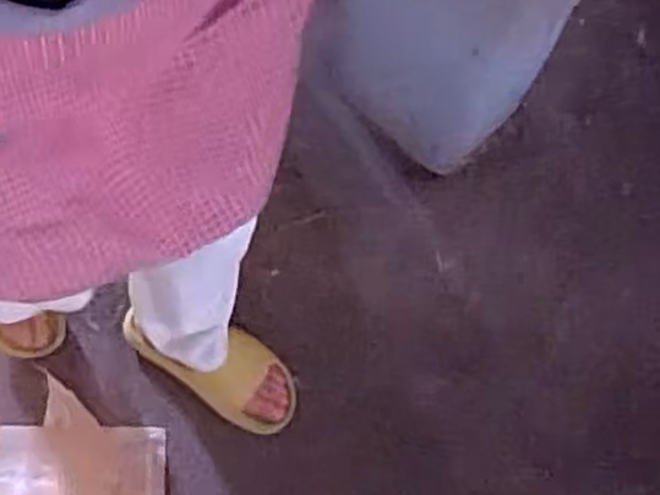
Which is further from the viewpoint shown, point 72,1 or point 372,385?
point 372,385

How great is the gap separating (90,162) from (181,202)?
0.335 feet

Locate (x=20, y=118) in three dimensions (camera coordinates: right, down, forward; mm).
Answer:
(-187, -77, 521)

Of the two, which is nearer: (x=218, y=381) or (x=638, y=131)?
(x=218, y=381)

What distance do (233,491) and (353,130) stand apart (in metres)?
0.547

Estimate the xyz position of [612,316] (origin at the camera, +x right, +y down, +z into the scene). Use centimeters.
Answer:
(41.4, 10.5, 131.5)

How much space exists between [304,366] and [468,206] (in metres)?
0.352

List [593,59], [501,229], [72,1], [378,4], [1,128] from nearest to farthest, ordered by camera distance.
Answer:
1. [72,1]
2. [1,128]
3. [378,4]
4. [501,229]
5. [593,59]

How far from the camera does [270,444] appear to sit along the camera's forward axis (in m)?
1.168

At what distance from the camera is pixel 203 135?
2.194 feet

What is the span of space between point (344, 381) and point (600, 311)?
39.7cm

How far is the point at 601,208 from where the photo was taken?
54.95 inches

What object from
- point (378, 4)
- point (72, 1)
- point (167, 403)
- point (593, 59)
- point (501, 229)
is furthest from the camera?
point (593, 59)

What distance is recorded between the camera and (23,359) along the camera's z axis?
1161mm

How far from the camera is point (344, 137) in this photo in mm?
1299

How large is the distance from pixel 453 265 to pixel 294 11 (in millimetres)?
737

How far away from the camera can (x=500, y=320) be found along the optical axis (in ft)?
4.246

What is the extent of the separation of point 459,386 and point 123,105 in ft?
2.631

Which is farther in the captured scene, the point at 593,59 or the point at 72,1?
the point at 593,59

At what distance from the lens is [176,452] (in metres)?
1.140

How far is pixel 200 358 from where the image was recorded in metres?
1.081

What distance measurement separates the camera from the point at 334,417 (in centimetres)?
120.9

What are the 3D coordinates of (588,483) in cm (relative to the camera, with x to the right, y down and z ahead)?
(35.3, 32.5, 120.0)
